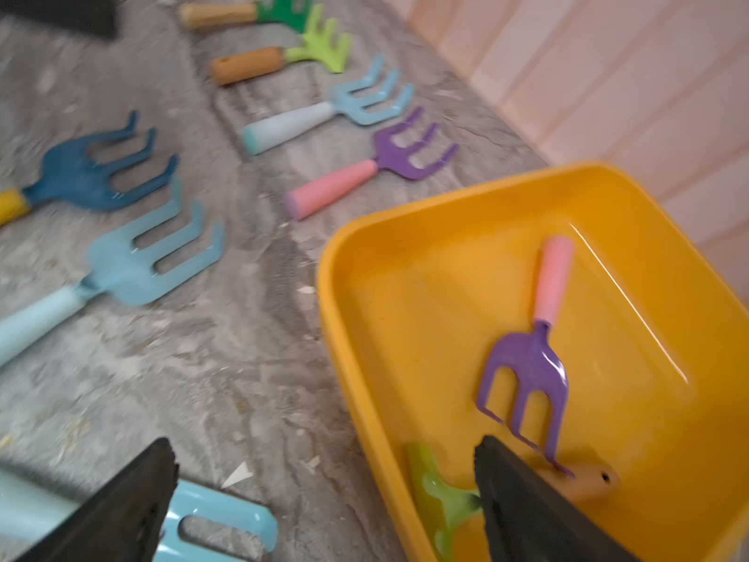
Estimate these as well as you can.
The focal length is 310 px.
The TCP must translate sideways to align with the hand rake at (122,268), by 6.2 in left.
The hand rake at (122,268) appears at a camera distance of 9.5 in.
